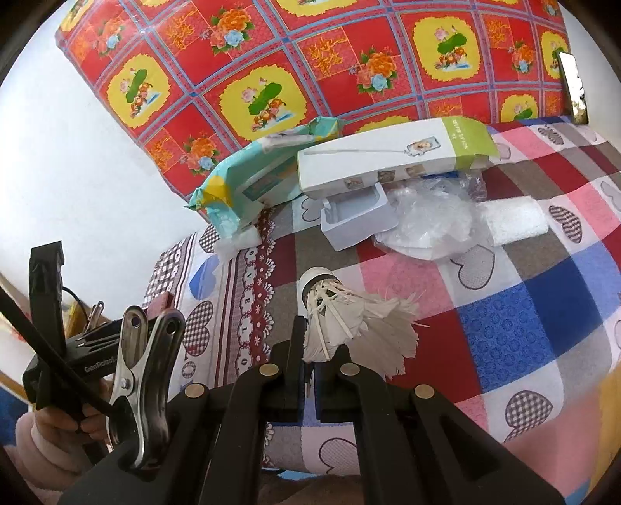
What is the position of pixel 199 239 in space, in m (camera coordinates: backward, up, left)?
(-0.433, 0.043, 0.219)

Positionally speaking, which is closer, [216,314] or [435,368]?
[435,368]

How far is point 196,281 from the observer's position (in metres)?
0.37

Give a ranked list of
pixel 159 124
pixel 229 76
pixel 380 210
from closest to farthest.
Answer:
1. pixel 380 210
2. pixel 229 76
3. pixel 159 124

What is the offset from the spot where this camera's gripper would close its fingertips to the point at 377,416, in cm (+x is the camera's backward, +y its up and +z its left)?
(7.1, -0.9, -1.8)

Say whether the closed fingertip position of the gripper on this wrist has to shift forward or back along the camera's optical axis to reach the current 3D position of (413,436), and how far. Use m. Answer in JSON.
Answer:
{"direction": "back", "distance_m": 0.074}

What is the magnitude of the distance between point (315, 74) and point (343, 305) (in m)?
0.30

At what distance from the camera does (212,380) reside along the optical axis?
0.790ft

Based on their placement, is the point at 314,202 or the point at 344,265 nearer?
the point at 344,265

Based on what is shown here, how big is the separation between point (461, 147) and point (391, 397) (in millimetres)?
226

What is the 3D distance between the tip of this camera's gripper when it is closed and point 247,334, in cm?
15.8

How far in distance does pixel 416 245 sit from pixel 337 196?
11.4 centimetres

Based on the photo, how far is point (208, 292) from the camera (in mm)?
337

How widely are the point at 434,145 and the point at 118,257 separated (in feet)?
2.50

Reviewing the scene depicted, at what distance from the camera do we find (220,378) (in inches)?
9.38

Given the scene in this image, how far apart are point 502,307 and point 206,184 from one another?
0.32m

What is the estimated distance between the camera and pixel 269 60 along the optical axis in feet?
0.75

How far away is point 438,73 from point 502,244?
26.6 cm

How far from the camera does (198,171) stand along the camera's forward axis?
1.169 feet

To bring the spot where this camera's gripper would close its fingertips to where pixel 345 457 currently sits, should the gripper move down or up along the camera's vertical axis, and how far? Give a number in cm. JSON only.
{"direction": "down", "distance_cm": 11.9}

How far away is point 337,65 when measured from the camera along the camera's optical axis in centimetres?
24.0

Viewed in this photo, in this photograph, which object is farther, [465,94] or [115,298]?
[115,298]

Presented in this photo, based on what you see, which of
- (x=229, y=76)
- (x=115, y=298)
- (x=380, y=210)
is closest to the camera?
(x=380, y=210)

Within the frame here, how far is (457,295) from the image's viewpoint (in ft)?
0.60

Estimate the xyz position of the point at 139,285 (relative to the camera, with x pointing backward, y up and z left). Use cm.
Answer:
(-64.1, -8.1, 56.4)

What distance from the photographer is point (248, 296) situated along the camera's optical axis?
0.29 meters

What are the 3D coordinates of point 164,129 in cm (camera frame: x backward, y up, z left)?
(-28.0, 20.5, 22.9)
